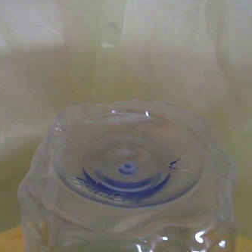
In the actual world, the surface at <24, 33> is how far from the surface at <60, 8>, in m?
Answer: about 0.021 metres
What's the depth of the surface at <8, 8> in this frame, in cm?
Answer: about 10.7 centimetres
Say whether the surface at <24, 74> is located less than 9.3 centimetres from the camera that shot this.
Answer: no
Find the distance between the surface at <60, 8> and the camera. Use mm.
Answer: about 107 millimetres
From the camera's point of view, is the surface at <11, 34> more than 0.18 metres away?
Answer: no
